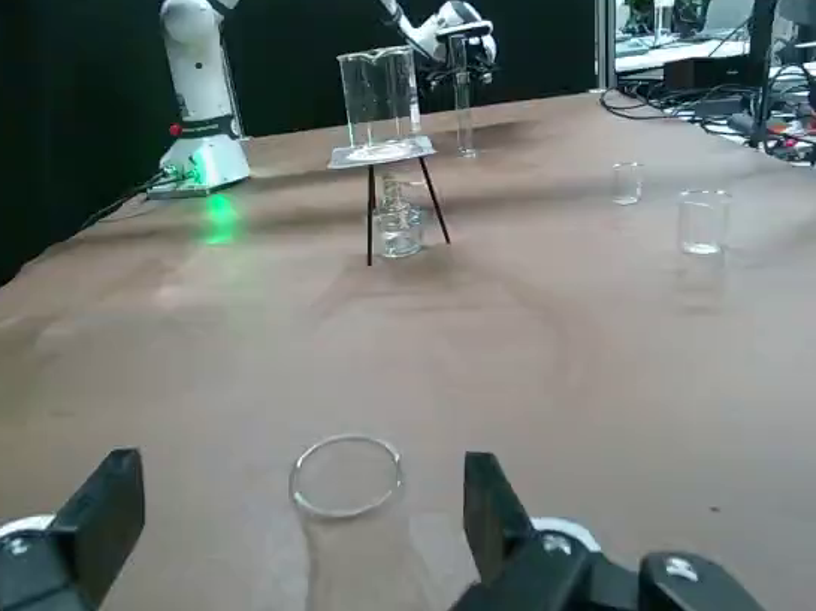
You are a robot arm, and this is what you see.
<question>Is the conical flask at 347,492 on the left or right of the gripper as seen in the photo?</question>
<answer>right</answer>
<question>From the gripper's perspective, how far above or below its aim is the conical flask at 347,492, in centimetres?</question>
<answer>down by 12.0</answer>
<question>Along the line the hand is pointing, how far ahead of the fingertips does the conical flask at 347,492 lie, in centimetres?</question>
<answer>20.0</answer>
